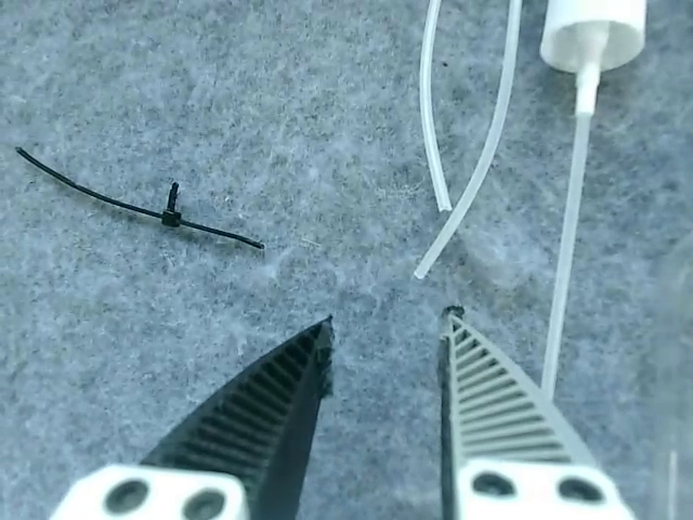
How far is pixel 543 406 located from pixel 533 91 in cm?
8.6

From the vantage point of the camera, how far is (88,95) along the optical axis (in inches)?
7.03

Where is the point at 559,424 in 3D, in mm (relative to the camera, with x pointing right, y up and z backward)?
(38, -30, -88)

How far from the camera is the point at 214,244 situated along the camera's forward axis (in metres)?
0.16

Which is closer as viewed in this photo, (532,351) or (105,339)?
(532,351)

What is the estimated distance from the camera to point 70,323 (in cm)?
17.1

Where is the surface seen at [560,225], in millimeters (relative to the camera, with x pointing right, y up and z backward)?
(56, 9, -129)

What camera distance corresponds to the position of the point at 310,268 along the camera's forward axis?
0.484ft

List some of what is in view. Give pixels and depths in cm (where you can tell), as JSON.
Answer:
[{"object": "bench", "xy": [130, 87], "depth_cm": 17.3}, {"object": "black cable tie", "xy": [164, 212]}]

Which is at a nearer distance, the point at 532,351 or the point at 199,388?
the point at 532,351

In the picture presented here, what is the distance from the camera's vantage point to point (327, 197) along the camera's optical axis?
14.8cm

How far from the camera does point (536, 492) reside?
7.1 centimetres

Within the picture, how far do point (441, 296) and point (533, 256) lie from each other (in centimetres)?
2.6

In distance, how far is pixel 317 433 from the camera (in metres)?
0.14

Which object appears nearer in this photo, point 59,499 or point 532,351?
point 532,351

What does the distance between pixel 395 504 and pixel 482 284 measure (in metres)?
0.06

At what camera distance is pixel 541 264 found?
12.9 centimetres

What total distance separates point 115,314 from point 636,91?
0.17m
